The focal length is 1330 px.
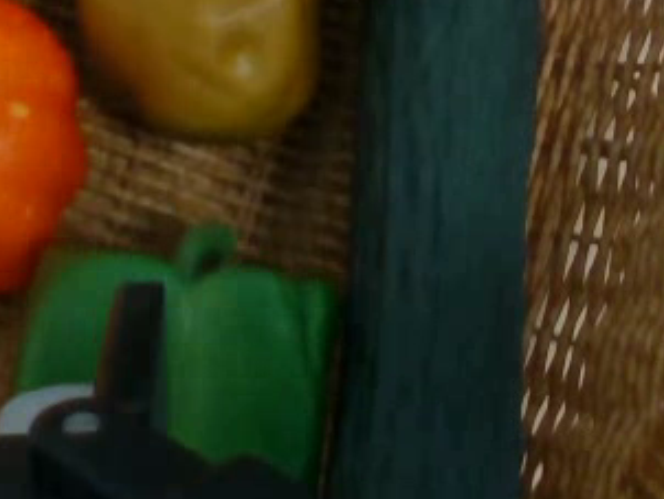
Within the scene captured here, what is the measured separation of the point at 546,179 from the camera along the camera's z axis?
321 millimetres

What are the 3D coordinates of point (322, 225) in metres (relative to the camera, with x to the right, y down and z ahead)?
(-0.002, -0.006, 0.319)

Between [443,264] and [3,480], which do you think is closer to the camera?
[3,480]

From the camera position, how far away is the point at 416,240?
25.6 cm

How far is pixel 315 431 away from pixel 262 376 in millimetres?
14

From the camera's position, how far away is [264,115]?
0.932 ft

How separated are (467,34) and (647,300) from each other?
6.7cm

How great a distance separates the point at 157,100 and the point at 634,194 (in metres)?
0.108

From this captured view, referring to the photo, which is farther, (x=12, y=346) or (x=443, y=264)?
(x=12, y=346)

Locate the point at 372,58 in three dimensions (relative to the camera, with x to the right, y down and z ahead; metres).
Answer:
(0.009, -0.040, 0.279)

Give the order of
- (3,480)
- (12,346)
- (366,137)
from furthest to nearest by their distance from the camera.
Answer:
(12,346) → (366,137) → (3,480)

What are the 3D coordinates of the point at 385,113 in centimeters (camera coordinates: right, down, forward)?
(1.1, -2.8, 26.9)

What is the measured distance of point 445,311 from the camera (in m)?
0.251

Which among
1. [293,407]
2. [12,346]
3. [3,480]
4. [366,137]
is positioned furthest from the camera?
[12,346]

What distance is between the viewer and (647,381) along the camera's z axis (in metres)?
0.273

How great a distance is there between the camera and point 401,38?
274 mm

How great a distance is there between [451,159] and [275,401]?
0.193ft

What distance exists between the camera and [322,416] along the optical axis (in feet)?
0.820

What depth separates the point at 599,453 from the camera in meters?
0.278

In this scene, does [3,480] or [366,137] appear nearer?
[3,480]

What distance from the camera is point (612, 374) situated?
0.285 m

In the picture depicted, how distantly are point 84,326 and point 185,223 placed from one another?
0.247 feet
